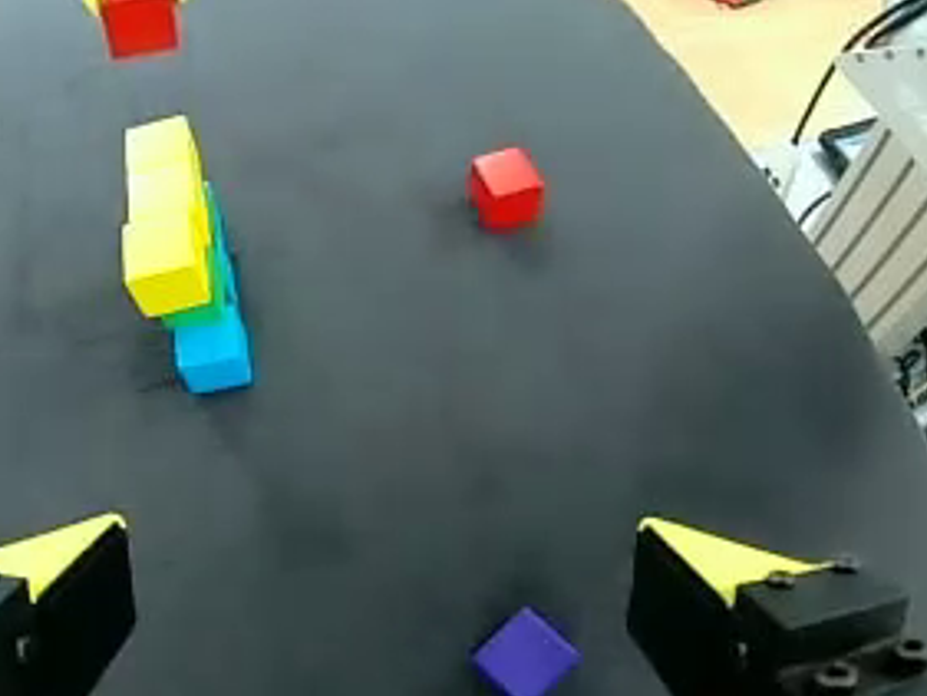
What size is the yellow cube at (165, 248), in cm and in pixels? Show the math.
True size ≈ 4.0 cm
Endpoints: (163, 215), (169, 310)
Size in pixels = √((169 - 163)² + (310 - 215)²) = 95 px
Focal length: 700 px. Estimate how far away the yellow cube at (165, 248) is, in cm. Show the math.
Depth = focal length · true size / size in pixels = 700 · 4.0 / 95 = 29.5 cm
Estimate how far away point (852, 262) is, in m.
0.640
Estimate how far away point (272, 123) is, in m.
0.441
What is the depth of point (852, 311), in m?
0.342
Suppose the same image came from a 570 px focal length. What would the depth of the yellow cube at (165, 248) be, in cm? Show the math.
Depth = focal length · true size / size in pixels = 570 · 4.0 / 95 = 24.0 cm
